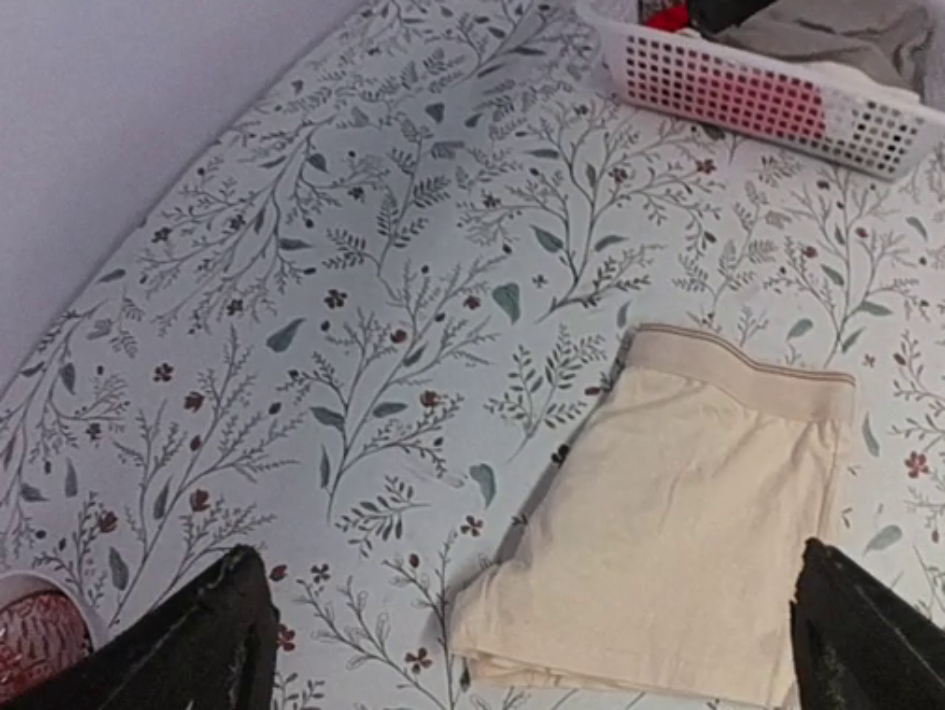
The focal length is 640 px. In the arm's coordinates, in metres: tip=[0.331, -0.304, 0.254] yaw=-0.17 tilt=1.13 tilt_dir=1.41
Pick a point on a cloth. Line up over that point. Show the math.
Cloth: pixel (647, 580)
Spot straight below the gripper: (544, 669)
Gap right in the image: about 0.057 m
Gap up in the image: about 0.048 m
Image right, in the arm's axes = (cos(yaw), sin(yaw)) = (cos(-0.17), sin(-0.17)) = (0.986, -0.169)
Image up, in the arm's axes = (-sin(yaw), cos(yaw)) = (0.169, 0.986)
Move = gap right * image right + gap up * image up = 0.057 * (0.986, -0.169) + 0.048 * (0.169, 0.986) = (0.064, 0.038) m
Goal = tip + move = (0.331, -0.304) + (0.064, 0.038) = (0.395, -0.266) m
Distance to move = sqrt(0.064^2 + 0.038^2) = 0.074 m
Already lined up (within 0.02 m)? 0.074 >= 0.02, so no
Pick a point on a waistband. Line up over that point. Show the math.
Waistband: pixel (805, 397)
Spot straight below the gripper: (544, 669)
Gap right in the image: about 0.171 m
Gap up in the image: about 0.157 m
Image right, in the arm's axes = (cos(yaw), sin(yaw)) = (cos(-0.17), sin(-0.17)) = (0.986, -0.169)
Image up, in the arm's axes = (-sin(yaw), cos(yaw)) = (0.169, 0.986)
Move = gap right * image right + gap up * image up = 0.171 * (0.986, -0.169) + 0.157 * (0.169, 0.986) = (0.195, 0.126) m
Goal = tip + move = (0.331, -0.304) + (0.195, 0.126) = (0.526, -0.178) m
Distance to move = sqrt(0.195^2 + 0.126^2) = 0.232 m
Already lined up (within 0.02 m)? 0.232 >= 0.02, so no
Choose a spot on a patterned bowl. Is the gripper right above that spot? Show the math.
Patterned bowl: pixel (34, 621)
Spot straight below the gripper: (544, 669)
Gap right in the image: about -0.295 m
Gap up in the image: about -0.018 m (measured in the arm's xy plane; from this camera angle, the point appears above the landing spot)
Image right, in the arm's axes = (cos(yaw), sin(yaw)) = (cos(-0.17), sin(-0.17)) = (0.986, -0.169)
Image up, in the arm's axes = (-sin(yaw), cos(yaw)) = (0.169, 0.986)
Move = gap right * image right + gap up * image up = -0.295 * (0.986, -0.169) + (-0.018) * (0.169, 0.986) = (-0.294, 0.032) m
Goal = tip + move = (0.331, -0.304) + (-0.294, 0.032) = (0.037, -0.272) m
Distance to move = sqrt((-0.294)^2 + 0.032^2) = 0.296 m
Lined up (within 0.02 m)? 0.296 >= 0.02, so no
